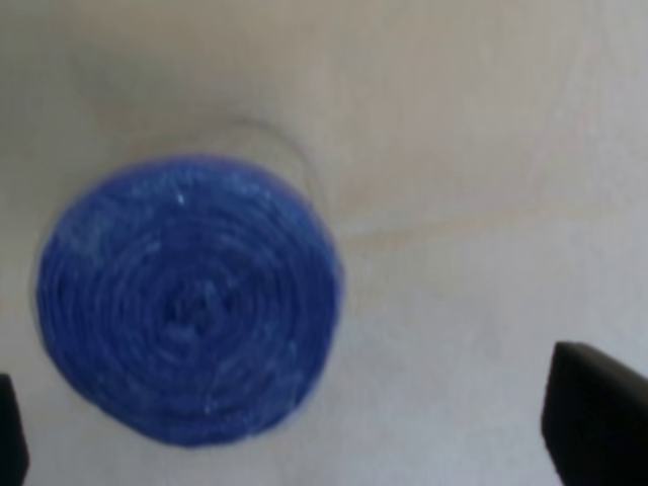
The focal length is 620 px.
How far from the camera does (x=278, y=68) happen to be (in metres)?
0.227

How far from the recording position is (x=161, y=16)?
0.220 metres

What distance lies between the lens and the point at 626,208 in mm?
248

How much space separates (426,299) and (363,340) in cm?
3.1

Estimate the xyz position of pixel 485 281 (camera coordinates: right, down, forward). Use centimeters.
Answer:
(6.3, 1.0, 25.2)

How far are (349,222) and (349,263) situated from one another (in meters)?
0.017

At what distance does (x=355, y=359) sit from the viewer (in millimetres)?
256

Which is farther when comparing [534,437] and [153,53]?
[534,437]

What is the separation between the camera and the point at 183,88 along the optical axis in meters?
0.226

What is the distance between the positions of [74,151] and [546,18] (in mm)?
179

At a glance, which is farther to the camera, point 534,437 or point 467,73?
point 534,437

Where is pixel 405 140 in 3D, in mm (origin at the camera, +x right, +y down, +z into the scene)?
(29, -44, 236)

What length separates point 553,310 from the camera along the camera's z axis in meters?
0.257

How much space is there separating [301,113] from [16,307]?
0.132m

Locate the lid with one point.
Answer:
[186, 299]

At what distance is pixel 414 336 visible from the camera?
0.256m

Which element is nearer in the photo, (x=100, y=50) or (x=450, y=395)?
(x=100, y=50)

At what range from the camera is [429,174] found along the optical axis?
0.787ft
